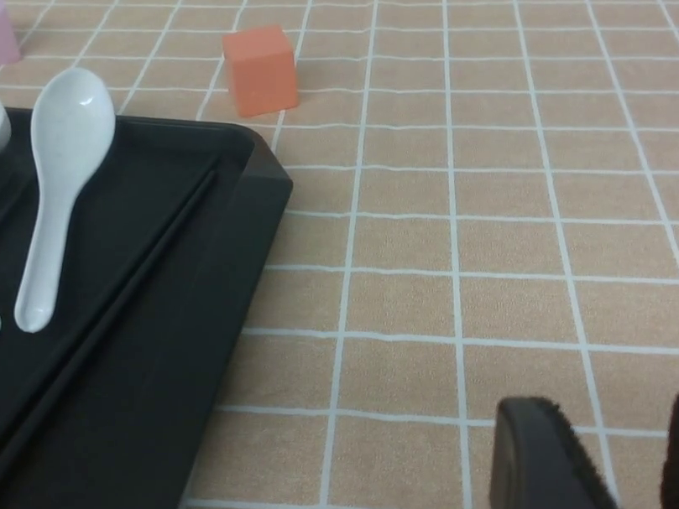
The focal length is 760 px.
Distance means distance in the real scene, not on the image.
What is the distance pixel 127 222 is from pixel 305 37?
227 mm

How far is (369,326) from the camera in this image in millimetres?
326

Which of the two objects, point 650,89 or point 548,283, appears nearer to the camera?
point 548,283

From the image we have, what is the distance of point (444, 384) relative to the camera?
0.30 meters

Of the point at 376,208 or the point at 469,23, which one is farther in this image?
the point at 469,23

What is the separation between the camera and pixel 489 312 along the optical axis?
0.33 metres

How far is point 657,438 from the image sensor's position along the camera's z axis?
27.6 centimetres

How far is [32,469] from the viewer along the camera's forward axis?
0.908 feet

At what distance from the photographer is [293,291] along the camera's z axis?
1.133ft

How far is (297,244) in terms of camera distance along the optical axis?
371 mm

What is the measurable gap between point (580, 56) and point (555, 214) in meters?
0.17

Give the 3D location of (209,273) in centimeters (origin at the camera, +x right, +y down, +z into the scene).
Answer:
(-5.6, 0.8, 32.4)

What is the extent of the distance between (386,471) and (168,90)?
0.32 m

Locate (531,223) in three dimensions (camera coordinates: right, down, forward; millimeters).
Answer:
(92, -15, 372)

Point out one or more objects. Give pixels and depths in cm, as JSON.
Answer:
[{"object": "black tray", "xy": [248, 209], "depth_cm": 35.7}]

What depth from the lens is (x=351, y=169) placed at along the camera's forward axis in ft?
1.36

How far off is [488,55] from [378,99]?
86mm

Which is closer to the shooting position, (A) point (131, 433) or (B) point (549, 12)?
(A) point (131, 433)
